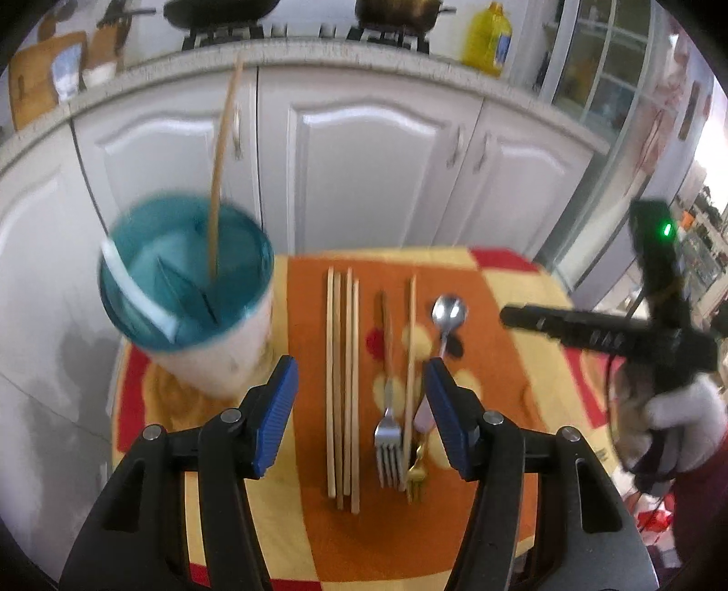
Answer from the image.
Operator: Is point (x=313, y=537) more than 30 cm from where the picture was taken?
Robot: no
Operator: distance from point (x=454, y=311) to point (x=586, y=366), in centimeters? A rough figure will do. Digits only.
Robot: 23
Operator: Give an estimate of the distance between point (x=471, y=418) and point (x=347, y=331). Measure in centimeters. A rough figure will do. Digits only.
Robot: 21
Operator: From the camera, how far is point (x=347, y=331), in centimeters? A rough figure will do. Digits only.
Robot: 28
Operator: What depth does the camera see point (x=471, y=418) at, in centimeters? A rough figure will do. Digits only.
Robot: 8
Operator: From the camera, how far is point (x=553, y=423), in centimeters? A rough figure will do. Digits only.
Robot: 24
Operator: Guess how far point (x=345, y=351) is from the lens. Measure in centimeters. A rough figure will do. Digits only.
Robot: 27
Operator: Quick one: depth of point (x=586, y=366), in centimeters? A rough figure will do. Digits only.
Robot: 29
